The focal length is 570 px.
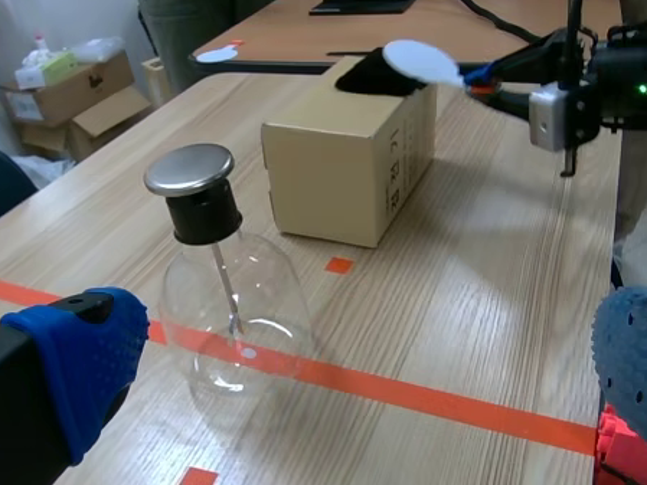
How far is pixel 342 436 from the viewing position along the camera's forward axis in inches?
13.24

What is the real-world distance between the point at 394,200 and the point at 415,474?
0.848ft

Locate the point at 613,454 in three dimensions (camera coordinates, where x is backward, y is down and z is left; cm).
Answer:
(-29.3, 11.4, -15.6)

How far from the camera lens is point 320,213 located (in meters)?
0.49

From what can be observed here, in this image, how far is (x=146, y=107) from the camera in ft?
7.78

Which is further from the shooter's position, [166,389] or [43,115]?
[43,115]

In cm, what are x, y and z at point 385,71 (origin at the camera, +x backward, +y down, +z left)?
(-52.0, -15.3, -5.5)

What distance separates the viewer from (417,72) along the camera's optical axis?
50.0 centimetres

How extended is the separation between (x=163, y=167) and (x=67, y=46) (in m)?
2.35

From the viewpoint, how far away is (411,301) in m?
0.43

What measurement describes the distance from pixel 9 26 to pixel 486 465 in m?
2.49

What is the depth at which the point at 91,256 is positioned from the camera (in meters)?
0.53

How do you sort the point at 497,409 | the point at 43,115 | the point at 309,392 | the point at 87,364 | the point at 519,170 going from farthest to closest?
the point at 43,115
the point at 519,170
the point at 309,392
the point at 497,409
the point at 87,364

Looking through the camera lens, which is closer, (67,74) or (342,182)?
(342,182)

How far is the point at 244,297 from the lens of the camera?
343 millimetres

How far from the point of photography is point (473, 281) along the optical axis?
440 millimetres

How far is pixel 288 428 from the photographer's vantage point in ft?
1.13

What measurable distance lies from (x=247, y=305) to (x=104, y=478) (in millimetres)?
135

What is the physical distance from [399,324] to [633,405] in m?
0.32

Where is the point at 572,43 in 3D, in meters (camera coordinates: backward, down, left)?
(-0.403, -0.138, -0.174)

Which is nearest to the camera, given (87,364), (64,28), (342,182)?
(87,364)

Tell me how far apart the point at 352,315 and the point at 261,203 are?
0.19 meters

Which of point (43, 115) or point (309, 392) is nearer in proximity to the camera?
point (309, 392)
